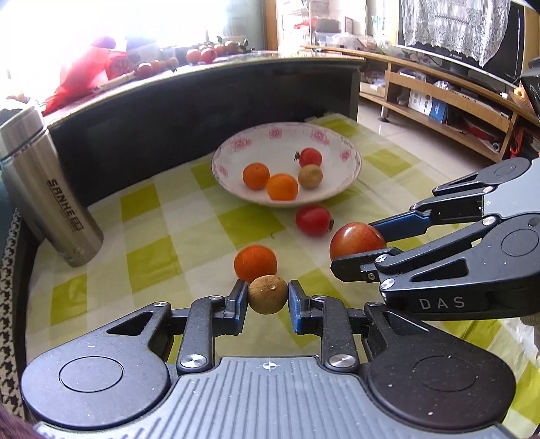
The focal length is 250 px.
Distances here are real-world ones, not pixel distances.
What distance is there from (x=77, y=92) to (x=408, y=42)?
1557mm

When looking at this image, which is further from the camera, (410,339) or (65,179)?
(65,179)

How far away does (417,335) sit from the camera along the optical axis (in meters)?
0.065

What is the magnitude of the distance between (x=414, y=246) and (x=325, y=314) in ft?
0.620

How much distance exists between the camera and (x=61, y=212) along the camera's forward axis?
0.635ft

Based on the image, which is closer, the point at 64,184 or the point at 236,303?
the point at 236,303

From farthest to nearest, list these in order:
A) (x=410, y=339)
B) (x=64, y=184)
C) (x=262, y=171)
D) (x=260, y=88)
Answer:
(x=260, y=88), (x=262, y=171), (x=64, y=184), (x=410, y=339)

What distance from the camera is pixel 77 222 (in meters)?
0.215

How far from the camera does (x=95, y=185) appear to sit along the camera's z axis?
0.297 m

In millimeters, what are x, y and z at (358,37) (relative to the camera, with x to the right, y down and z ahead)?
(561, -1195, 1178)

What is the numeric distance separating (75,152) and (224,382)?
0.341 metres

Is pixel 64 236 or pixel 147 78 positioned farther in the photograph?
pixel 147 78

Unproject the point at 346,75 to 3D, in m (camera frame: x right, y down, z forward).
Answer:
(0.146, -0.291, 0.403)

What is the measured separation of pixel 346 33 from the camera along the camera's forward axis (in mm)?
1217

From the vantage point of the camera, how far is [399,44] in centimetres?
104.3

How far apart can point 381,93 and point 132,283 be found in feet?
4.977

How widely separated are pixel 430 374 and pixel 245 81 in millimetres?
380

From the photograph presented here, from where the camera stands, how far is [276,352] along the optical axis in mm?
173

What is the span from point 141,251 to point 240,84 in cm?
26.2

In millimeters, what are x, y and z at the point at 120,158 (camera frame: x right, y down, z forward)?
(-206, -96, 297)

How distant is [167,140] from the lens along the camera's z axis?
321 mm

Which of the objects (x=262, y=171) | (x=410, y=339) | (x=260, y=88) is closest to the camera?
(x=410, y=339)

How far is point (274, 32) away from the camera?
7.044 ft
